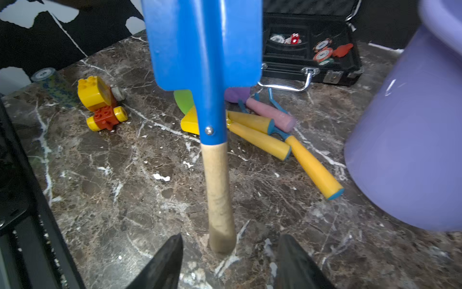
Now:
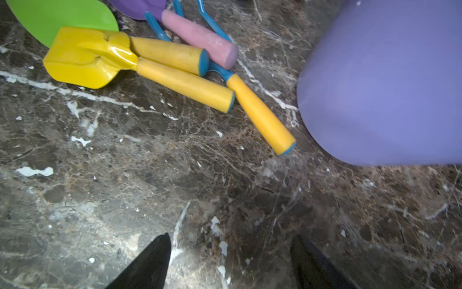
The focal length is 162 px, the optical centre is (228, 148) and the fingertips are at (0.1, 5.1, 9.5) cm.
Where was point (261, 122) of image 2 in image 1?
[312, 170]
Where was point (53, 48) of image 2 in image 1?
[187, 114]
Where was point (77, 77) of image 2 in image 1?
[194, 129]
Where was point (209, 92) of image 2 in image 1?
[273, 144]
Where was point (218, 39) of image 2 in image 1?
[282, 113]
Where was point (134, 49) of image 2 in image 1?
[229, 117]
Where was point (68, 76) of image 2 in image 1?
[190, 129]
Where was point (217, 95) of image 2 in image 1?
[278, 147]
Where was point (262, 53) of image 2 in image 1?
[313, 124]
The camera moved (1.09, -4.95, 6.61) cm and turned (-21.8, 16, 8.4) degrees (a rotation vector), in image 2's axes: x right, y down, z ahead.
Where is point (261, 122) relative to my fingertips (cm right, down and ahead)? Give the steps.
Match in image 1: (312, 170)
Lens distortion: small, but non-square pixels can throw off triangulation
Depth ≈ 17.9 cm
Right of the camera ≈ 3.7 cm
Down from the camera ≈ -2.7 cm
Offset = (right, down, depth) - fingertips = (3.7, -2.7, 17.9) - (0.1, 5.1, 9.5) = (3.6, -7.8, 8.4) cm
Between the fingers? no
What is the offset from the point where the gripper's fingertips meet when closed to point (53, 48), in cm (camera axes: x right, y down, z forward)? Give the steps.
Match in image 1: (187, 114)
Lens distortion: small
Without the rotation = (187, 114) rotated by (21.8, -16, -8.4) degrees = (108, 42)
Disparity in x = 108 - 53 = 55 px
Pixels from centre = 108 - 228 = -120 px
Depth = (focal length * move right - pixels from centre * move ahead) / disparity = (162 * 1.09 - (-120) * 6.61) / 55 = (176.58 - (-793.2)) / 55 = 969.78 / 55 = 17.6 cm
Right of the camera ≈ -19.1 cm
Down from the camera ≈ -10.2 cm
Offset = (right, down, depth) - fingertips = (-19.1, -10.2, 17.6) - (0.1, 5.1, 9.5) = (-19.2, -15.3, 8.1) cm
Between the fingers? no
